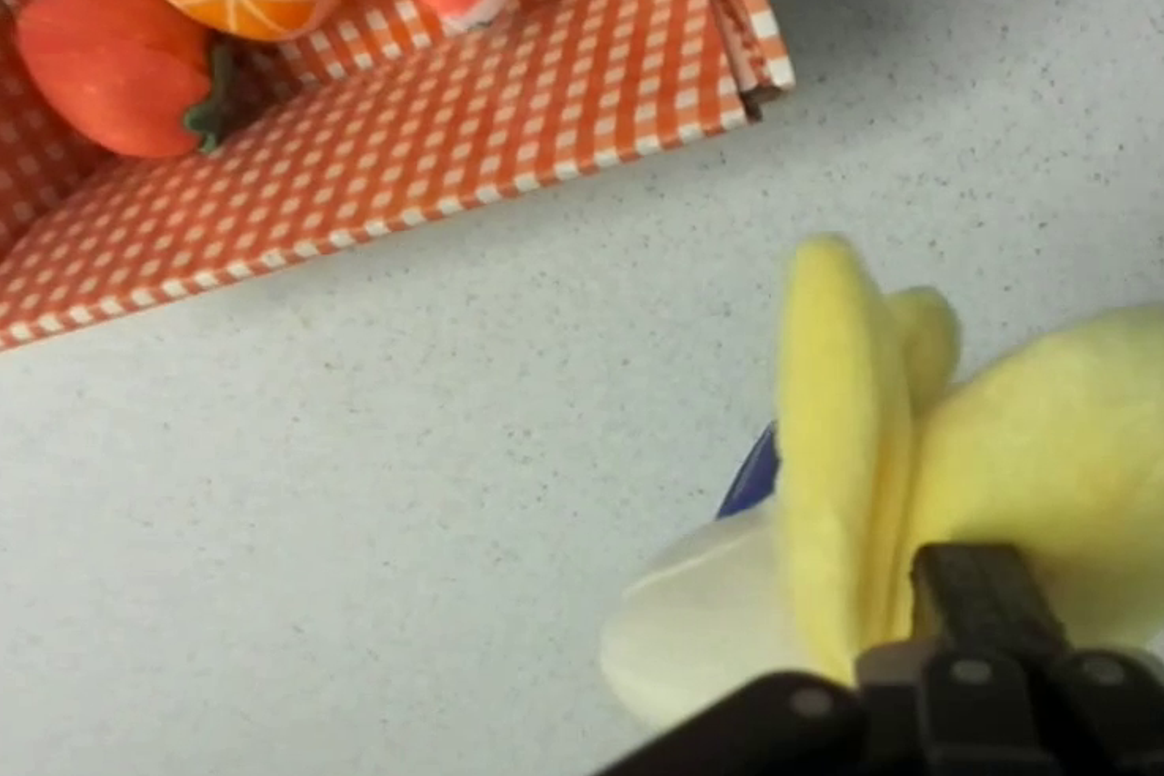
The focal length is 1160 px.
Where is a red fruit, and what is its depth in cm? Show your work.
Location: (123, 62)
Edges: (75, 129), (174, 10)
Span in pixels = √((174 − 75)² + (129 − 10)²) = 155 px
Physical span ≈ 4.5 cm
Distance from the camera = focal length × physical span ÷ span in pixels = 1160 × 4.5 ÷ 155 = 33.7 cm
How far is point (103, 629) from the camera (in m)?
0.534
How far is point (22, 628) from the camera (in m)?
0.540
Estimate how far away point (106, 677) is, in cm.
55.2
